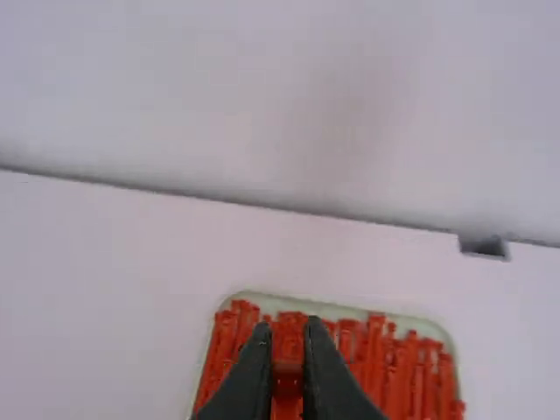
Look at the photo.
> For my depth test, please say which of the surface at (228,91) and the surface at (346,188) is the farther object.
the surface at (346,188)
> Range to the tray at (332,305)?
15.5 inches
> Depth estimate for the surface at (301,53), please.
12.1 inches
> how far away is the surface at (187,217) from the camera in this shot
18.1 inches
